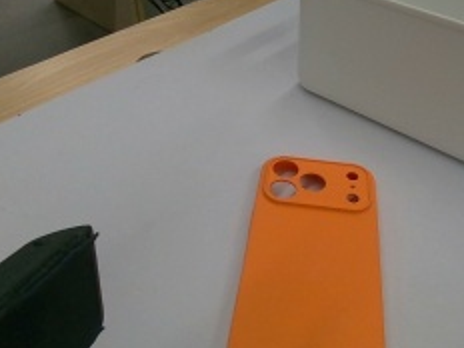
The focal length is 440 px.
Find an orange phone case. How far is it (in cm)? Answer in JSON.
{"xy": [307, 337], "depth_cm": 20.9}
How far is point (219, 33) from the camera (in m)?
0.43
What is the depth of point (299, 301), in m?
0.22
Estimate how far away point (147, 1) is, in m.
1.52
